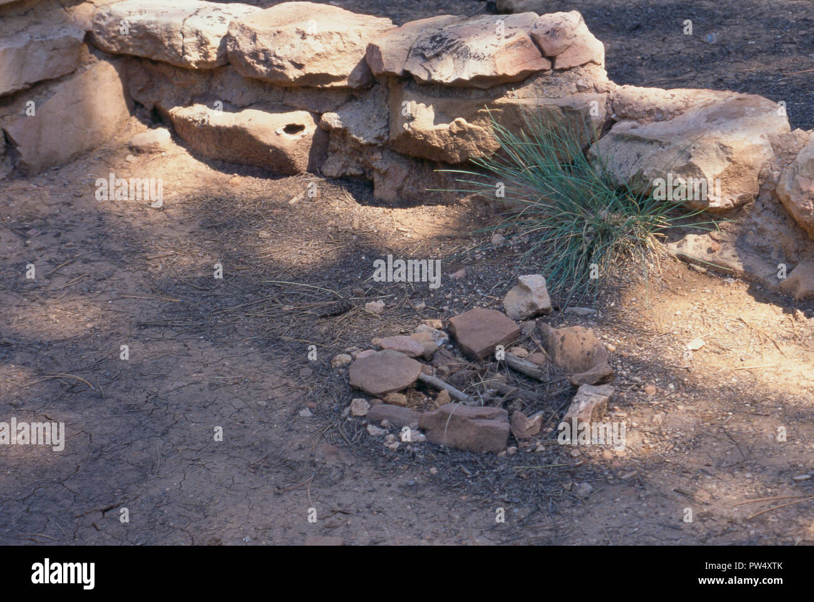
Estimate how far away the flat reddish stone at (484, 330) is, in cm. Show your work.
Edges: (461, 350), (514, 320)
True size ~ 28.7 cm
Size in the image = sqrt((514 - 461)**2 + (350 - 320)**2) = 61 px
Focal length ~ 740 px
Depth = focal length * true size / size in the image = 740 * 28.7 / 61 = 348.2 cm
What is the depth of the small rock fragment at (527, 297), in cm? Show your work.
Edges: (502, 301), (551, 301)
True size ~ 24.0 cm
Size in the image = 551 - 502 = 49 px
Depth = focal length * true size / size in the image = 740 * 24.0 / 49 = 362.4 cm
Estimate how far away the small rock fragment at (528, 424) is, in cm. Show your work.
Edges: (510, 424), (542, 424)
True size ~ 13.1 cm
Size in the image = 542 - 510 = 32 px
Depth = focal length * true size / size in the image = 740 * 13.1 / 32 = 302.9 cm
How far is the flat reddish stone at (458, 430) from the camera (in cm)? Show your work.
Edges: (418, 421), (510, 432)
True size ~ 36.9 cm
Size in the image = sqrt((510 - 418)**2 + (432 - 421)**2) = 93 px
Depth = focal length * true size / size in the image = 740 * 36.9 / 93 = 293.6 cm
